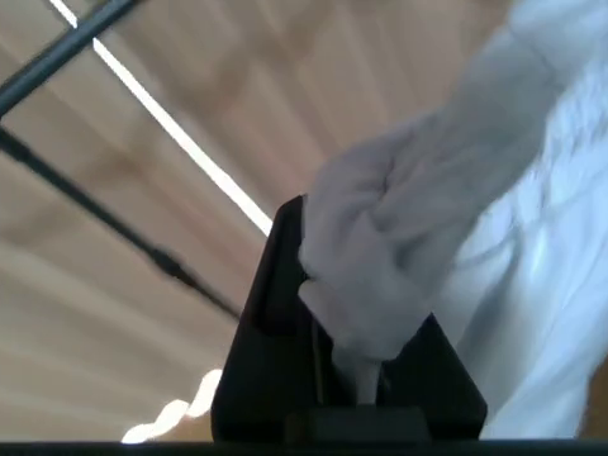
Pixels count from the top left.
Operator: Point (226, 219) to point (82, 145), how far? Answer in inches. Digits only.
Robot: 13.1
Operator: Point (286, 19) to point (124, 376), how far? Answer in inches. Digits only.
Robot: 39.8
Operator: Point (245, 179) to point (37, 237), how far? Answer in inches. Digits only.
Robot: 16.5
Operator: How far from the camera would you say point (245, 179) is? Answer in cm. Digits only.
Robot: 87.8
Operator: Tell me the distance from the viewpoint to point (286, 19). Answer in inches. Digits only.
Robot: 28.4
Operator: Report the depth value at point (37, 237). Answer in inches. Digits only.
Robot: 30.5
